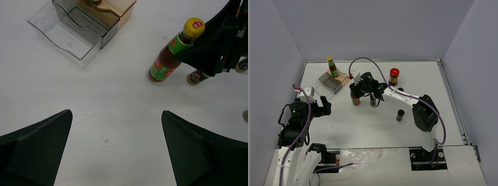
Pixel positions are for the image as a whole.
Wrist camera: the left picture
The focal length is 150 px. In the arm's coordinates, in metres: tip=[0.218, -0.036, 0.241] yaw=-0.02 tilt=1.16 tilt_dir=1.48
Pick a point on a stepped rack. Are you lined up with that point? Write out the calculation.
Stepped rack: at (73, 32)
Going straight down, the gripper lands at: (103, 127)
Error right in the picture: about -0.094 m
Error up in the picture: about 0.258 m
Picture right, in the arm's axes = (cos(yaw), sin(yaw)) = (cos(-0.02), sin(-0.02)) = (1.000, -0.020)
Picture up, in the arm's axes = (-sin(yaw), cos(yaw)) = (0.020, 1.000)
Move = error right * picture right + error up * picture up = -0.094 * (1.000, -0.020) + 0.258 * (0.020, 1.000) = (-0.089, 0.260) m
Target = tip + move = (0.218, -0.036) + (-0.089, 0.260) = (0.129, 0.224) m
Distance to move = sqrt((-0.089)^2 + 0.260^2) = 0.275 m
Lined up (within 0.02 m)? 0.275 >= 0.02, so no
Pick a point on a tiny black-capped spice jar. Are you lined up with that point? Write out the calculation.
Tiny black-capped spice jar: at (195, 77)
Going straight down, the gripper lands at: (103, 127)
Error right in the picture: about 0.243 m
Error up in the picture: about 0.137 m
Picture right, in the arm's axes = (cos(yaw), sin(yaw)) = (cos(-0.02), sin(-0.02)) = (1.000, -0.020)
Picture up, in the arm's axes = (-sin(yaw), cos(yaw)) = (0.020, 1.000)
Move = error right * picture right + error up * picture up = 0.243 * (1.000, -0.020) + 0.137 * (0.020, 1.000) = (0.246, 0.132) m
Target = tip + move = (0.218, -0.036) + (0.246, 0.132) = (0.464, 0.096) m
Distance to move = sqrt(0.246^2 + 0.132^2) = 0.279 m
Lined up (within 0.02 m)? 0.279 >= 0.02, so no
